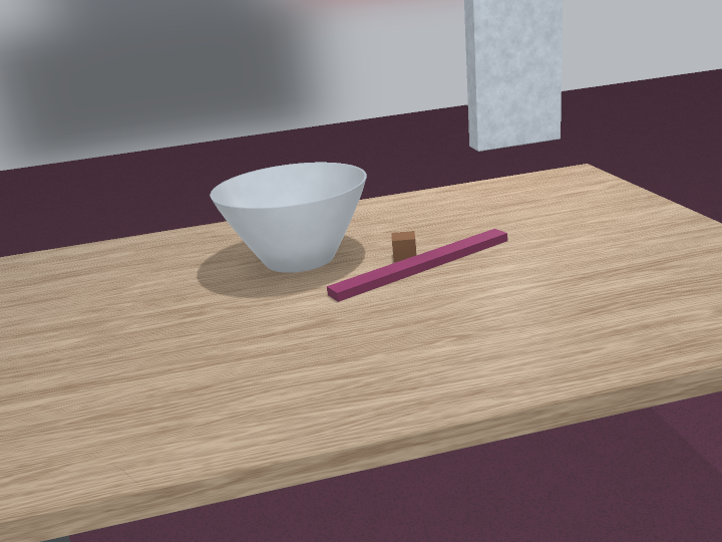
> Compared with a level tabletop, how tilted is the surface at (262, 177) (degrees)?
69°
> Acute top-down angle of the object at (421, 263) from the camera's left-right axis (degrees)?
32°
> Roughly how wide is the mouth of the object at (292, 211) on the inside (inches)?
8 inches
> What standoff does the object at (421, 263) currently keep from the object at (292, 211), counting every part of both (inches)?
3 inches
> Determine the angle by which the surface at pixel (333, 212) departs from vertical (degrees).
25°
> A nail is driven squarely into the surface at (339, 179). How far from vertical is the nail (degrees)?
66°
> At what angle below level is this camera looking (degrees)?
23°
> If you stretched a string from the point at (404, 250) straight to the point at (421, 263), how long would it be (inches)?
2 inches
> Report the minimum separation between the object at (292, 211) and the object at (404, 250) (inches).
2 inches
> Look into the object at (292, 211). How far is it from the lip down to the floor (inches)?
4 inches
